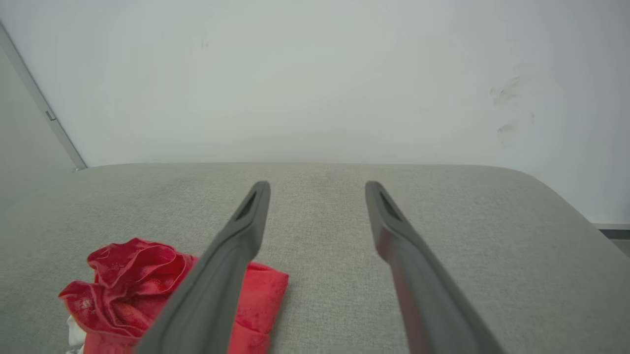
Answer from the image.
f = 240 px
- nearest pick (the garment @ <133, 280>, the spot at <388, 54>): The garment @ <133, 280>
- the spot at <103, 268> vs the spot at <151, 70> closest: The spot at <103, 268>
- depth of the spot at <323, 141>: 681 mm
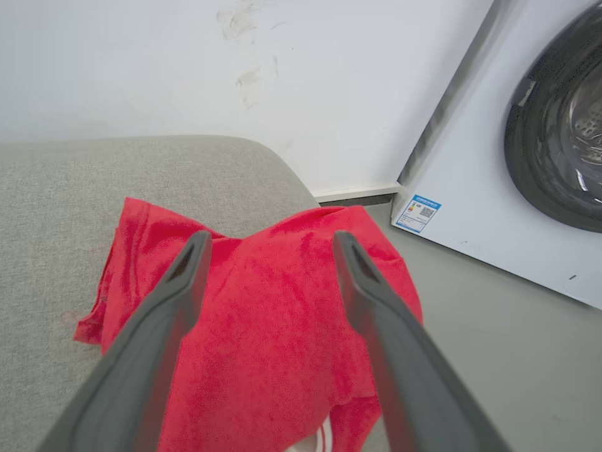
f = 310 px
- nearest pick (the garment @ <269, 327>, the white washing machine @ <558, 157>): The garment
- the spot at <475, 368> vs the spot at <288, 182> closest: The spot at <288, 182>
- depth of the grey floor @ <526, 364>: 651 mm
